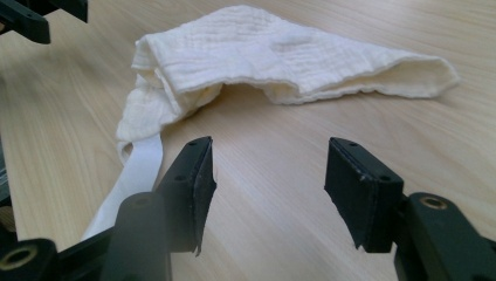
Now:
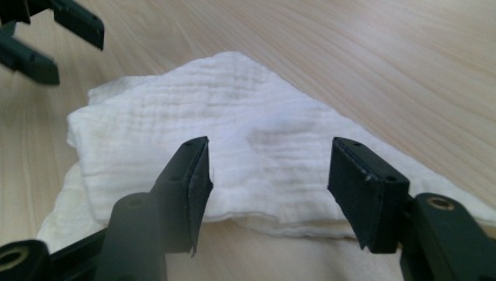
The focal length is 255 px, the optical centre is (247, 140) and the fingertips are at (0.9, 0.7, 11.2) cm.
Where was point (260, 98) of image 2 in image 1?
[272, 30]
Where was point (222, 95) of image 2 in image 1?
[245, 28]
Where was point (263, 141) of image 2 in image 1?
[280, 49]
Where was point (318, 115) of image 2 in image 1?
[314, 33]
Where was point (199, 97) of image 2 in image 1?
[231, 29]
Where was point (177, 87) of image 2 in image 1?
[214, 23]
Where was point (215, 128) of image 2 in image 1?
[244, 47]
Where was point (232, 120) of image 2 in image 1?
[254, 42]
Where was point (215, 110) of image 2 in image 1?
[242, 37]
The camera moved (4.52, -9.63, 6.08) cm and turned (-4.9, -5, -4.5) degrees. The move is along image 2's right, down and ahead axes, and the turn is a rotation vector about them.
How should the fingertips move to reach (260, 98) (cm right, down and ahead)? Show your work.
Match in image 1: (272, 30)
Lens distortion: small
Corrected for the turn = (272, 30) rotated by (4.9, 5, 4.5) degrees = (306, 5)
Disparity in y = 5 - 98 = -93 px
Pixels from centre = 5 - 140 = -135 px
Depth = (focal length × move down - pixels from centre × move ahead) / disparity = (255 × (-9.63) - (-135) × 6.08) / (-93) = (-2455.65 - (-820.8)) / (-93) = -1634.85 / (-93) = 17.6 cm
Right of the camera = (x - centre x) × depth / focal length = (260 - 247) × 17.6 / 255 = 0.9 cm
Down from the camera = (y - centre y) × depth / focal length = (98 - 140) × 17.6 / 255 = -2.9 cm
From the fingertips = (right, down, depth) - fingertips = (0.9, -2.9, 17.6) - (0.9, 0.7, 11.2) = (0.0, -3.6, 6.4) cm
Between the fingers? no
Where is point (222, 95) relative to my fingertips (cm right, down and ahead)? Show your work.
Match in image 1: (245, 28)
Lens distortion: small
Corrected for the turn = (245, 28) rotated by (4.9, 5, 4.5) degrees = (278, 1)
Disparity in y = 1 - 95 = -94 px
Pixels from centre = 1 - 140 = -139 px
Depth = (focal length × move down - pixels from centre × move ahead) / disparity = (255 × (-9.63) - (-139) × 6.08) / (-94) = (-2455.65 - (-845.12)) / (-94) = -1610.53 / (-94) = 17.1 cm
Right of the camera = (x - centre x) × depth / focal length = (222 - 247) × 17.1 / 255 = -1.7 cm
Down from the camera = (y - centre y) × depth / focal length = (95 - 140) × 17.1 / 255 = -3.0 cm
From the fingertips = (right, down, depth) - fingertips = (-1.7, -3.0, 17.1) - (0.9, 0.7, 11.2) = (-2.6, -3.7, 5.9) cm
Between the fingers? no
